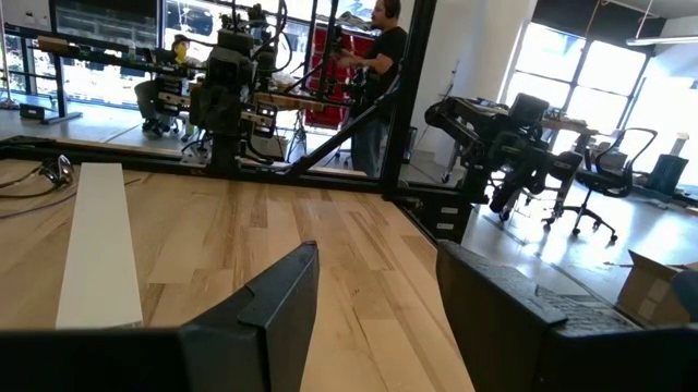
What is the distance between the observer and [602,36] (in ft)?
14.22

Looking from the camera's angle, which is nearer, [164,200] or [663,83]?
[164,200]

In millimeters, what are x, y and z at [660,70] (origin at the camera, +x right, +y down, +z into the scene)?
(3734, -1570, 4230)

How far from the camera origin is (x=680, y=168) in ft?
11.25

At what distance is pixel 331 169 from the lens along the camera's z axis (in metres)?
0.78

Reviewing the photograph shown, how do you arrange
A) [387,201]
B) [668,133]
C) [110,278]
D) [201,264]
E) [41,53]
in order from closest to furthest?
1. [110,278]
2. [201,264]
3. [387,201]
4. [41,53]
5. [668,133]

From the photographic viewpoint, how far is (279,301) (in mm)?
67

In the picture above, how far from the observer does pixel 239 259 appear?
425 millimetres

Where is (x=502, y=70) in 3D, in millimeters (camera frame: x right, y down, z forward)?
(1656, -1428, 3866)

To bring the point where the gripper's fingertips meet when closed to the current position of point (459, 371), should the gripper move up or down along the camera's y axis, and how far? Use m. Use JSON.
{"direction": "down", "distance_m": 0.137}

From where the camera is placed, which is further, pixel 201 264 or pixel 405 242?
pixel 405 242

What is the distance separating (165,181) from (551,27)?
4964 millimetres

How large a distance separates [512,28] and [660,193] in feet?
7.41

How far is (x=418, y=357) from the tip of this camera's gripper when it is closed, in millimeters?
255

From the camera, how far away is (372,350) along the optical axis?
32.4 centimetres

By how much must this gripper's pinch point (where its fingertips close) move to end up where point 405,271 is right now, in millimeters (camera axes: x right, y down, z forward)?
(60, 76, 355)

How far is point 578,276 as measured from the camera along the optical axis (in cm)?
222.9

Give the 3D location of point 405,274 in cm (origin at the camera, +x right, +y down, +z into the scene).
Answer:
(6.9, 9.7, 45.6)

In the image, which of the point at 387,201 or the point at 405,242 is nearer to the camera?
the point at 405,242

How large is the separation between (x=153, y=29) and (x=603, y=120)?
5334 millimetres

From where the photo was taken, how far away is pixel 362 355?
316mm

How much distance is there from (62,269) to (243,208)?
0.25 m

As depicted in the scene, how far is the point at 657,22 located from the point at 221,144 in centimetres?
572.3

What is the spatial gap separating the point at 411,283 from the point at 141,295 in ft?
0.97

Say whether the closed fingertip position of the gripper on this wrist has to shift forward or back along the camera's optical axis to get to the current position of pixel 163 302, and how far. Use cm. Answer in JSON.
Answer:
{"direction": "forward", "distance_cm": 22.7}

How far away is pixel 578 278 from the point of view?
2197 millimetres

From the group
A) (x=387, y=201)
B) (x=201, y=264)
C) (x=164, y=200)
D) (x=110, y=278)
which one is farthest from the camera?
(x=387, y=201)
